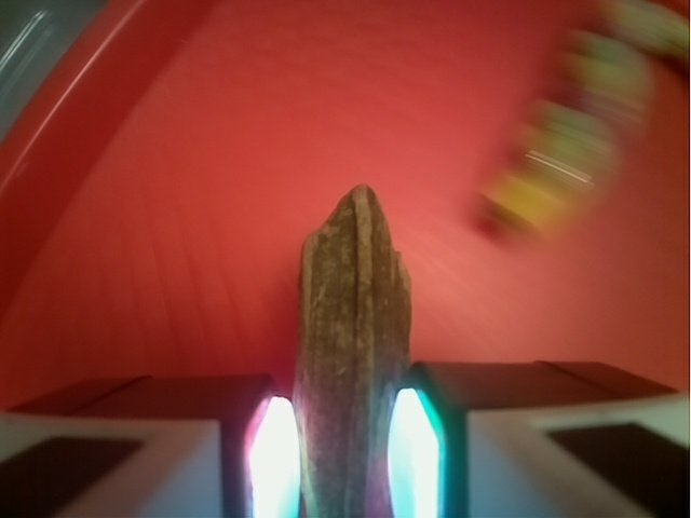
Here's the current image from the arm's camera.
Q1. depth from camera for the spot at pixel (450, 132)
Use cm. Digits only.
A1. 11.2

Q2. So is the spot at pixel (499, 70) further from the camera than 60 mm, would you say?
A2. Yep.

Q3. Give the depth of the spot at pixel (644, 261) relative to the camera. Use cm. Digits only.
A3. 10.4

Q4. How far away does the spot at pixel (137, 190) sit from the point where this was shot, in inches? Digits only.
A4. 4.2

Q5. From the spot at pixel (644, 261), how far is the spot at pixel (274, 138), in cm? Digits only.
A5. 12.3

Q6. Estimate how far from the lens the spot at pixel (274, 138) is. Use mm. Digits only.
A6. 111

